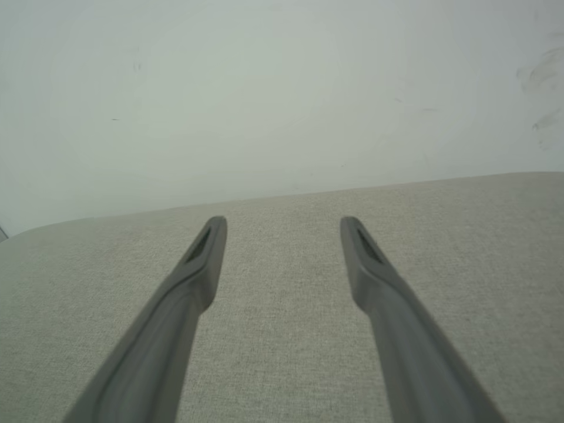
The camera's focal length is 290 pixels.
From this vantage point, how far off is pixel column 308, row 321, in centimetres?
24.5 centimetres
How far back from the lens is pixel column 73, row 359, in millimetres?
257 millimetres
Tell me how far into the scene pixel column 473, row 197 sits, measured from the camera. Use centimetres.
37.0 centimetres
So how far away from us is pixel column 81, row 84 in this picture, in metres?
0.612 metres
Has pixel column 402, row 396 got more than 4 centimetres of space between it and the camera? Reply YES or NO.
YES
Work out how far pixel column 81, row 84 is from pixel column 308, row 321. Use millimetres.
699 millimetres
